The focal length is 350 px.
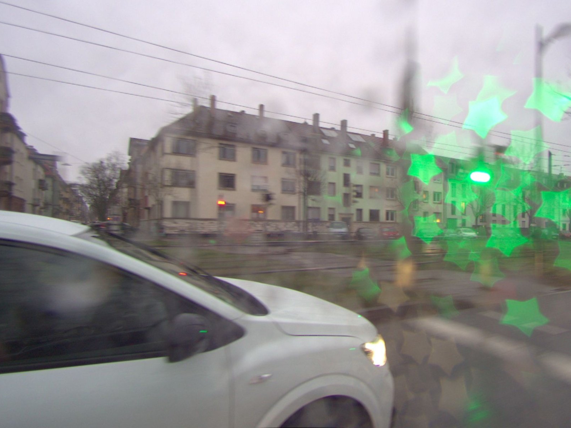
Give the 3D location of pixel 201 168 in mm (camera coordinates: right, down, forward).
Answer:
(-8815, -4642, 37372)

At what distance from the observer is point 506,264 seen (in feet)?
37.1

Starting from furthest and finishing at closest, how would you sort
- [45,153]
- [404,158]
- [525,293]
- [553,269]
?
[45,153], [553,269], [525,293], [404,158]

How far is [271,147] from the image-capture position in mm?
41231

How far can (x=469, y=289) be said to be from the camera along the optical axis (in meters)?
7.56

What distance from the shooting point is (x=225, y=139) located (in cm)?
3859

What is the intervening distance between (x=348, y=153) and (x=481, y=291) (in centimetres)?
3999

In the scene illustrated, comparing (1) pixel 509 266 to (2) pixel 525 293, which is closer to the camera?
(2) pixel 525 293

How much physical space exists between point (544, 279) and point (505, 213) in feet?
213

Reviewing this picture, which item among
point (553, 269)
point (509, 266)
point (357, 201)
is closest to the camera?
point (553, 269)

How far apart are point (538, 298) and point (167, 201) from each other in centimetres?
3366

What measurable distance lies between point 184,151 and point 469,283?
33.2 m

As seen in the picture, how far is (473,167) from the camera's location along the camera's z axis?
7.69 m

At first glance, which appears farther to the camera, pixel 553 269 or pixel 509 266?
pixel 509 266

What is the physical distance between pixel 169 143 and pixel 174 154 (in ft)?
3.41

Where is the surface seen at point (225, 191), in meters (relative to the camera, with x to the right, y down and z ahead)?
(-6.45, -2.34, 38.55)

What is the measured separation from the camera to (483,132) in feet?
25.5

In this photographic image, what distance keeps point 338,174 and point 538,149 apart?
36559mm

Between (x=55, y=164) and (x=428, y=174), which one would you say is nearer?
(x=55, y=164)

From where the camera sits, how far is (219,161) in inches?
1508

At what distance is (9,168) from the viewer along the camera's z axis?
44.4 meters

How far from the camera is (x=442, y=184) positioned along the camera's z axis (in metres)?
55.3

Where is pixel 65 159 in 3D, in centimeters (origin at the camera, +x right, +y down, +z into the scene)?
(-756, -180, 1250)
